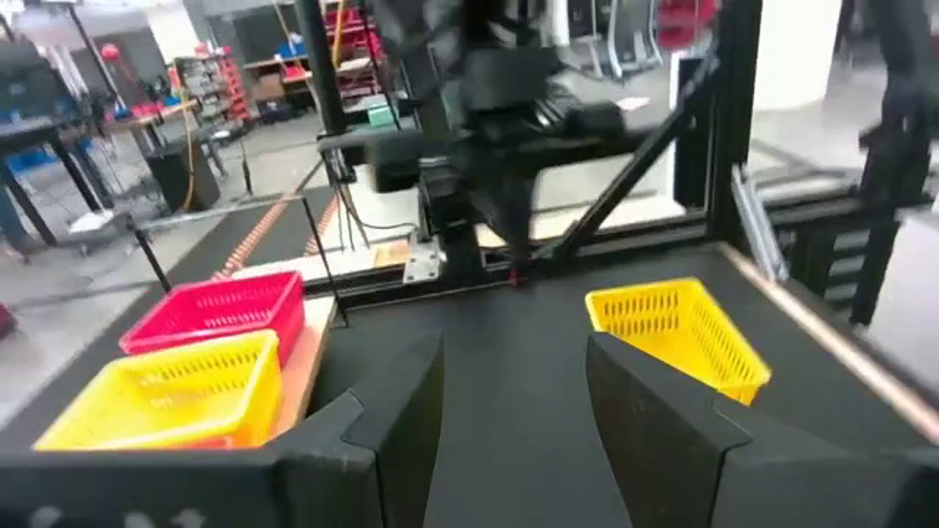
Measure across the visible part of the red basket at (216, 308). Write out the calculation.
Physical span ≈ 15.9 cm
Edge pixels: (153, 309), (303, 320)
Span in the image = sqrt((303 - 153)^2 + (320 - 309)^2) = 150 px
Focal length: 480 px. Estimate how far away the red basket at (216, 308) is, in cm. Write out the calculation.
Depth = focal length * physical span / span in the image = 480 * 15.9 / 150 = 50.9 cm
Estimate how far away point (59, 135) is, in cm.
355.4
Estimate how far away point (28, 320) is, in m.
2.83
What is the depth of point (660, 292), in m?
0.49
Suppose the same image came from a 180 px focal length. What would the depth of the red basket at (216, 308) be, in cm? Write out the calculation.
Depth = focal length * physical span / span in the image = 180 * 15.9 / 150 = 19.1 cm
